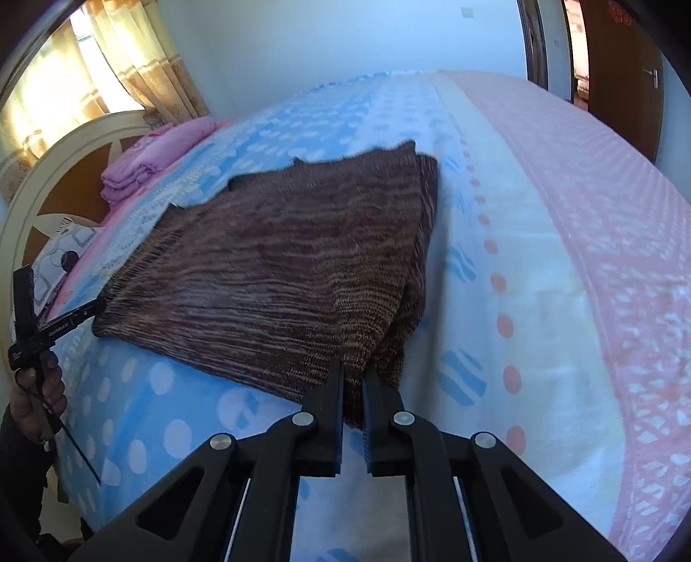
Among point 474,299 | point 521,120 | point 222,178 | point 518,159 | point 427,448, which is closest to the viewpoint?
point 427,448

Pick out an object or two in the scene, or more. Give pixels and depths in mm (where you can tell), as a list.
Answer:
- patterned pillow [60,255]
- blanket [142,415]: 160 mm
- wooden headboard [56,181]

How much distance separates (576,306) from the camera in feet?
0.414

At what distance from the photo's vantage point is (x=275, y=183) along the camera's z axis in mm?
294

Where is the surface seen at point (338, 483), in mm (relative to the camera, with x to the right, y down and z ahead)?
(-5, 94, 111)

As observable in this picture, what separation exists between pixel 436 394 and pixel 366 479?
0.187 ft

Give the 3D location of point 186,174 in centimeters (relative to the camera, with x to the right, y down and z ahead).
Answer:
(-44.3, -33.8, 57.1)

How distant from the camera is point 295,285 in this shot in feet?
0.577

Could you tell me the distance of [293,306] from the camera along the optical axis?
0.166 m

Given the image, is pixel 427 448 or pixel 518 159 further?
pixel 518 159

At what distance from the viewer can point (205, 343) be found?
17.5 cm

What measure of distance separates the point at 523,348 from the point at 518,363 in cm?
1.0

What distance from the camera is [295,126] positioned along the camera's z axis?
523 millimetres

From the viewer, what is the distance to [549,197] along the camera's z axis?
0.631ft

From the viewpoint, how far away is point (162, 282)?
24.2 centimetres

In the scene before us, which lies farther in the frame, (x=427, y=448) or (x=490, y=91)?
(x=490, y=91)

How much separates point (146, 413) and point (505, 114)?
66.2 centimetres

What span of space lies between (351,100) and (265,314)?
0.659 meters
